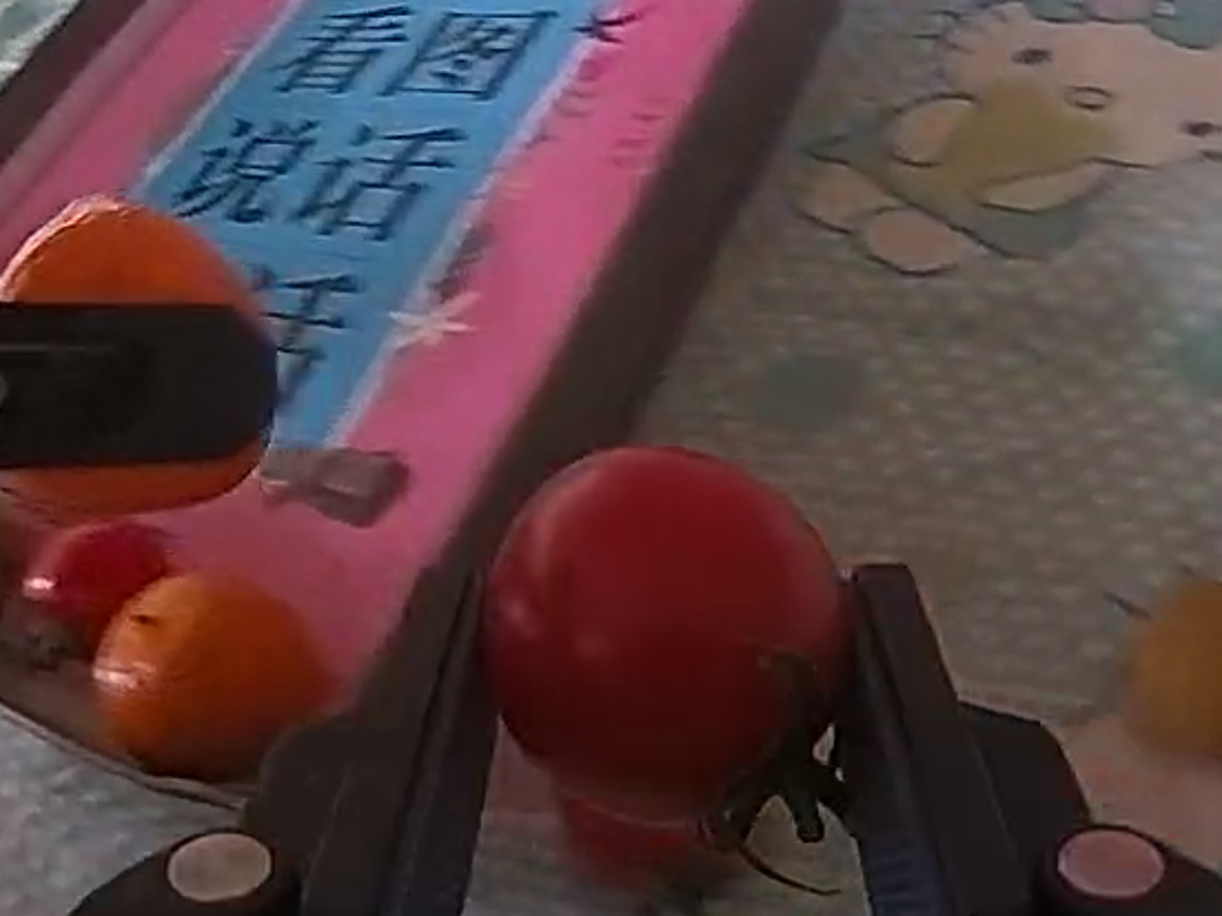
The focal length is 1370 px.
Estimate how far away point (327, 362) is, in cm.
29.0
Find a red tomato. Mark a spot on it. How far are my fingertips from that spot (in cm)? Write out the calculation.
Where the fingertips would meet: at (682, 632), depth ~ 12.9 cm
Red tomato: at (666, 611), depth ~ 10.4 cm
Ahead = object depth - fingertip depth = 10.4 - 12.9 = -2.5 cm
Right of the fingertips ~ -0.1 cm
Down from the fingertips ~ -0.9 cm
Distance = sqrt(ahead**2 + right**2 + down**2) = sqrt((-2.5)**2 + (-0.1)**2 + (-0.9)**2) = 2.7 cm
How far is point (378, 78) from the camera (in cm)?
36.2
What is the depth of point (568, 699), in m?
0.105
